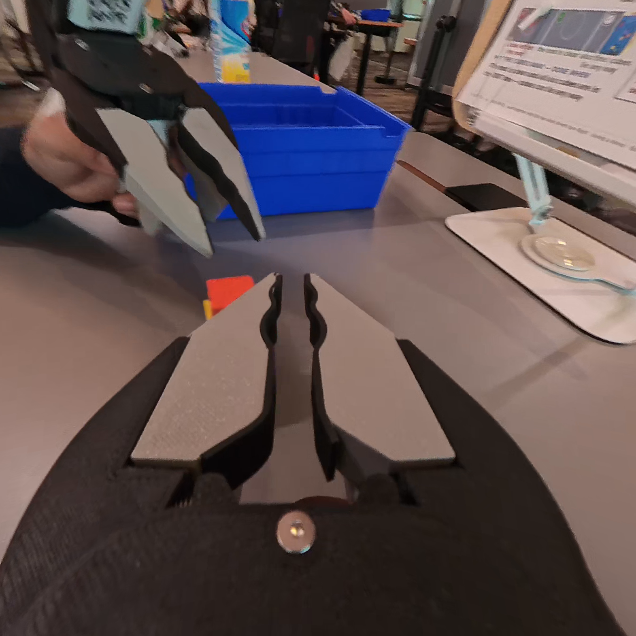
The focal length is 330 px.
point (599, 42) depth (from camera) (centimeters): 25.3
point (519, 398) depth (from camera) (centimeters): 24.8
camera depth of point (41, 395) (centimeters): 19.6
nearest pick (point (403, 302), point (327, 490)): point (327, 490)
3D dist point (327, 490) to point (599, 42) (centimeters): 37.1
